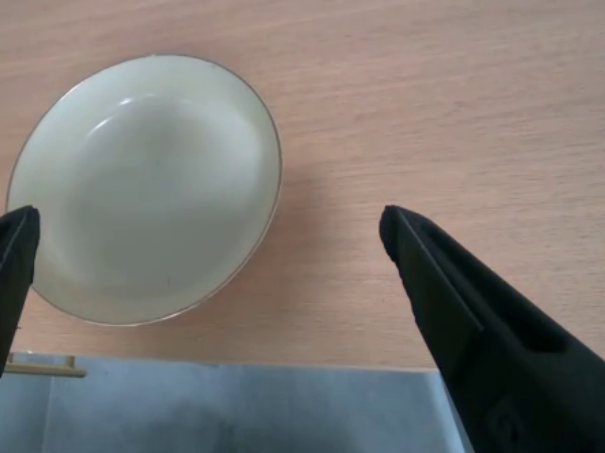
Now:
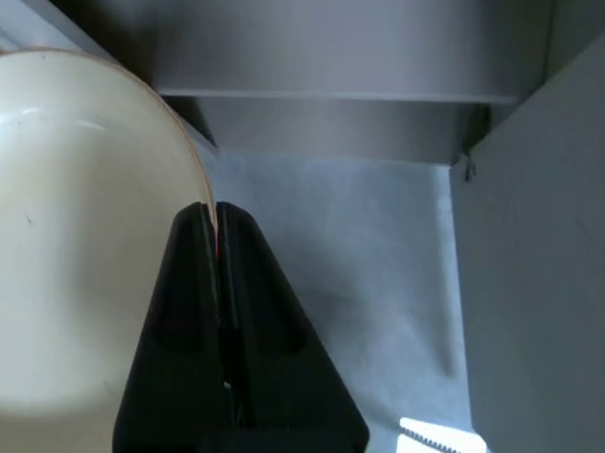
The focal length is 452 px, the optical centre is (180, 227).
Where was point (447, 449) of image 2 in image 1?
out of view
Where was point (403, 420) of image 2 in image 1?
out of view
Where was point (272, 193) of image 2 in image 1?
[274, 395]
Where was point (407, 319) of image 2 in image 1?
out of view
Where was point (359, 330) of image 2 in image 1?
out of view
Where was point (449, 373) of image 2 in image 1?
out of view
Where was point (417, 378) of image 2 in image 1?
out of view
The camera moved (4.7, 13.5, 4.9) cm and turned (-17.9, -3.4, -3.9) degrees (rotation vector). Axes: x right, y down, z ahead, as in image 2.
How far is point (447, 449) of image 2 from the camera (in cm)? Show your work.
Same point in image 1: out of view, so can't triangulate
Depth by eye ≈ 83.3 cm
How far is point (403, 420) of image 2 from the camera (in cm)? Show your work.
Same point in image 1: out of view, so can't triangulate
Depth by eye ≈ 85.3 cm
